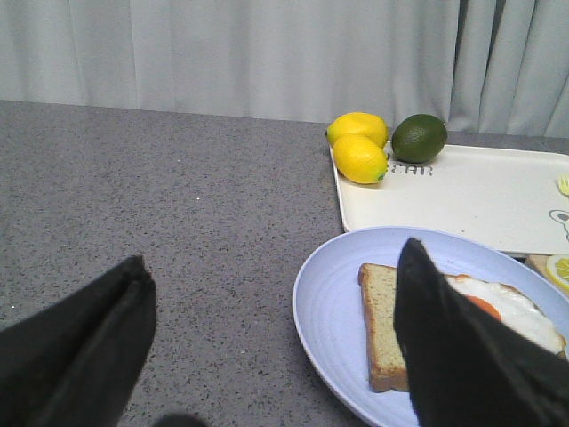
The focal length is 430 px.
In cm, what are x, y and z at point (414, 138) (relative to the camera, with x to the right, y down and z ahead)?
(17.6, -7.5, 59.4)

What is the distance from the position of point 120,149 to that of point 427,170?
0.426 meters

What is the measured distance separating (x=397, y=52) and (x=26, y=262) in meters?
0.587

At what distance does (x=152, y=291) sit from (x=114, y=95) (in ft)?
2.274

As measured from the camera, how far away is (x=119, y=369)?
0.083m

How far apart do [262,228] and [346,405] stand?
0.224 m

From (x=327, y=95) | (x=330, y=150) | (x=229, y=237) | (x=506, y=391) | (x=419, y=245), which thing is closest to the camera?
(x=506, y=391)

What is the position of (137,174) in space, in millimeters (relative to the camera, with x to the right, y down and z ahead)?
(-184, -24, 543)

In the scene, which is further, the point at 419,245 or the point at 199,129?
the point at 199,129

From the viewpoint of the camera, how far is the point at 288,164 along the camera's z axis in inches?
23.68

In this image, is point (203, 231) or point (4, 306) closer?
point (4, 306)

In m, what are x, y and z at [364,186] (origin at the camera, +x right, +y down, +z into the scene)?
(0.102, -0.009, 0.559)

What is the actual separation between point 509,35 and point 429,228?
39.2 centimetres

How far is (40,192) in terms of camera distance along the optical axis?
49.2 cm

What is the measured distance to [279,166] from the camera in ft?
1.940

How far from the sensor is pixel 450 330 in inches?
3.27

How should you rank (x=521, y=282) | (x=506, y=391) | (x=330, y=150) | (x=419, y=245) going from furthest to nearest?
(x=330, y=150)
(x=521, y=282)
(x=419, y=245)
(x=506, y=391)

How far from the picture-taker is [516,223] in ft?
1.658

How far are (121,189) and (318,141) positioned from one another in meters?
0.305

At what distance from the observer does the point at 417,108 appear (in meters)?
0.750

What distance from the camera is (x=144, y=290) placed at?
9.3 cm

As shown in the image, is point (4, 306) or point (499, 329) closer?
point (499, 329)

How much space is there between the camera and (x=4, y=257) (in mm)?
393
